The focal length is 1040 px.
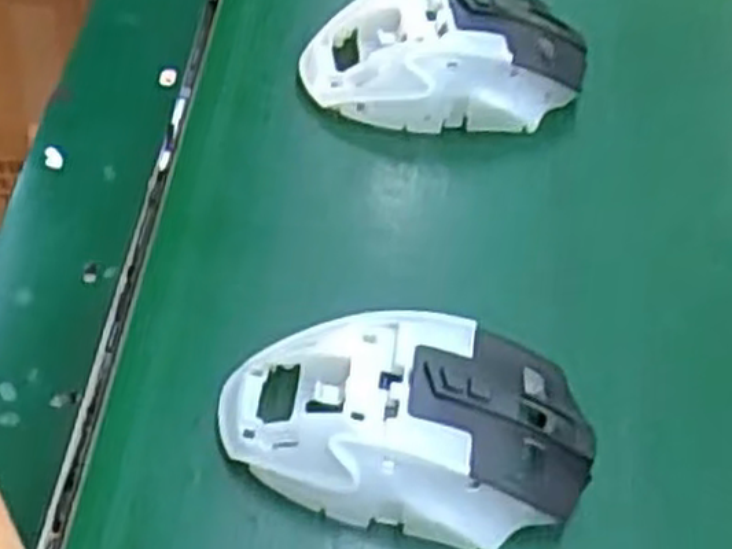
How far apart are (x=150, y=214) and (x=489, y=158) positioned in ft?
0.46

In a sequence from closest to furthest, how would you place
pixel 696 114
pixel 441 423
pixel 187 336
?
pixel 441 423
pixel 187 336
pixel 696 114

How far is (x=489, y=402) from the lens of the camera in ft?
1.05

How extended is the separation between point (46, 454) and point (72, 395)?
0.02 metres

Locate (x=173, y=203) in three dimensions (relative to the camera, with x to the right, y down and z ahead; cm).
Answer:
(-7.5, -2.8, 40.6)

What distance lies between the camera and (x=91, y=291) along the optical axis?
361 mm

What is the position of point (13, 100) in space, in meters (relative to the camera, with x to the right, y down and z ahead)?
(-0.366, -0.181, 1.067)

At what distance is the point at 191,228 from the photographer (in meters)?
0.40

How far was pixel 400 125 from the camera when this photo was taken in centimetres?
43.1

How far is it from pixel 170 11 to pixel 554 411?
0.812 feet

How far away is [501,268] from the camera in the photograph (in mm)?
393

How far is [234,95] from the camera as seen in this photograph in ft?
1.44

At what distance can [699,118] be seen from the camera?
0.47m

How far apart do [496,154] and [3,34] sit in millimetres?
737

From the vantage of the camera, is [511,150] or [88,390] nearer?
[88,390]

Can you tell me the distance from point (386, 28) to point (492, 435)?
0.18 m

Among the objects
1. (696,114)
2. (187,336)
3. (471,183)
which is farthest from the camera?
(696,114)

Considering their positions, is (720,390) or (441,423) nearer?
(441,423)

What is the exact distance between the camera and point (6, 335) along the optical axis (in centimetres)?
35.1

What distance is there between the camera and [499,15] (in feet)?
1.40

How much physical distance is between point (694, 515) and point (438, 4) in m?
0.22

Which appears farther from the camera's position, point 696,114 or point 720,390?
point 696,114

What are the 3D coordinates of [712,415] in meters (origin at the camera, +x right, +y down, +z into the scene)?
(0.118, 0.049, 0.369)
